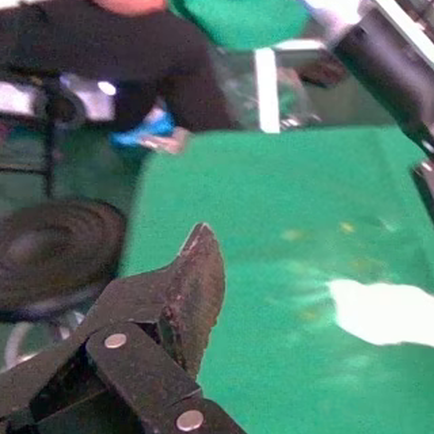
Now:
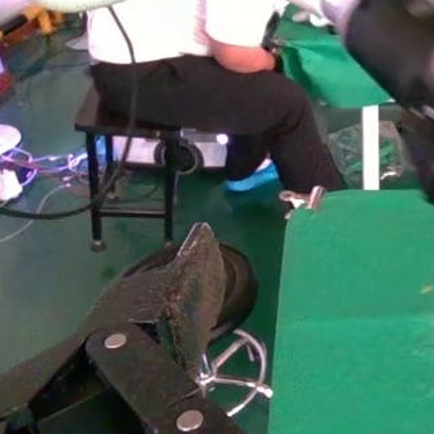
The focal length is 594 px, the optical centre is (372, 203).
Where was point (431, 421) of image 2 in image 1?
[283, 373]
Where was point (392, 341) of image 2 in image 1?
[248, 290]
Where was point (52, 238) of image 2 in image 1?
out of view
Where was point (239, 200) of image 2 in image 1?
[127, 153]
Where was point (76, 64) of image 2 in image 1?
out of view
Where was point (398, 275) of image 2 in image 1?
[261, 220]
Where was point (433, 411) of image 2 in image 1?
[285, 362]
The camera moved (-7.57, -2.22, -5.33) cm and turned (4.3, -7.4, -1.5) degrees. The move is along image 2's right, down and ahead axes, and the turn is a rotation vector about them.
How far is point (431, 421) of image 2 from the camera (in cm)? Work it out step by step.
Same point in image 1: (283, 373)
Lens distortion: small
Without the rotation = (283, 373) rotated by (-4.3, 7.4, 1.5) degrees = (354, 419)
Disparity in x = 354 - 431 = -77 px
Pixels from centre = 354 - 372 = -18 px
Depth = (focal length × move right - pixels from centre × move ahead) / disparity = (594 × (-7.57) - (-18) × (-5.33)) / (-77) = (-4496.58 - 95.94) / (-77) = -4592.52 / (-77) = 59.6 cm
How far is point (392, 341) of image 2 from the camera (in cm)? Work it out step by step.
Same point in image 1: (248, 290)
Lens distortion: small
Without the rotation = (248, 290) rotated by (-4.3, 7.4, 1.5) degrees = (322, 332)
Disparity in x = 322 - 392 = -70 px
Pixels from centre = 322 - 372 = -50 px
Depth = (focal length × move right - pixels from centre × move ahead) / disparity = (594 × (-7.57) - (-50) × (-5.33)) / (-70) = (-4496.58 - 266.5) / (-70) = -4763.08 / (-70) = 68.0 cm
